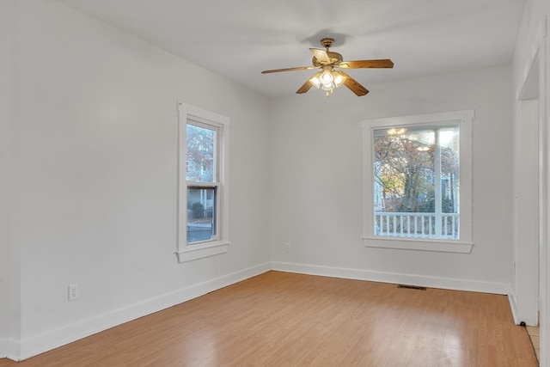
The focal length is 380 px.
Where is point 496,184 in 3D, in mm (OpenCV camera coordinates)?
(2601, 10, 4504)

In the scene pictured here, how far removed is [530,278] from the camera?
11.1ft

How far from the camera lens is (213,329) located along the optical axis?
10.9 ft

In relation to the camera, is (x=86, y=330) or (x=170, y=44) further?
(x=170, y=44)

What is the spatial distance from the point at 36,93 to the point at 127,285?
5.93ft

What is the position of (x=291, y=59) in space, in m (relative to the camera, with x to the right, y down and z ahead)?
(0.19, -1.39, 4.29)

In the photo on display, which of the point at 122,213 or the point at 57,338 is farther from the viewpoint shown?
the point at 122,213

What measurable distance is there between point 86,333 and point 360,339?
224 centimetres

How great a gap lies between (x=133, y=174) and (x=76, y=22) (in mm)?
1359

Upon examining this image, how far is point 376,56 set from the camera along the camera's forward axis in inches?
165

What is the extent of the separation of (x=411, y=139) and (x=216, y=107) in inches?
102

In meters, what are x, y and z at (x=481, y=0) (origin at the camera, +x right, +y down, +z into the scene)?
(1.62, -1.43, 3.00)

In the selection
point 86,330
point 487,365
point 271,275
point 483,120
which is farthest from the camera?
point 271,275

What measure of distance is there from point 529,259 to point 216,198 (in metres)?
3.38

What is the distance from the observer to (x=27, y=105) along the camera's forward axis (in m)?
2.78

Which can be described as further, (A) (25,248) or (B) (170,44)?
(B) (170,44)

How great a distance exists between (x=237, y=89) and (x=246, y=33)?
1.65 meters

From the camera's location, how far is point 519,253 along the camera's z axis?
3.46 m

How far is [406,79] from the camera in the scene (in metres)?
4.99

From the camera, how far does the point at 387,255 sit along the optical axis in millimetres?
5090

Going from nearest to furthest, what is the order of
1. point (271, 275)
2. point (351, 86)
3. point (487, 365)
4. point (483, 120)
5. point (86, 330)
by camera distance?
point (487, 365) → point (86, 330) → point (351, 86) → point (483, 120) → point (271, 275)

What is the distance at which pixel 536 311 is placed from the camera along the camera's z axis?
3375 mm

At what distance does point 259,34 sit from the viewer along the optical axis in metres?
3.63
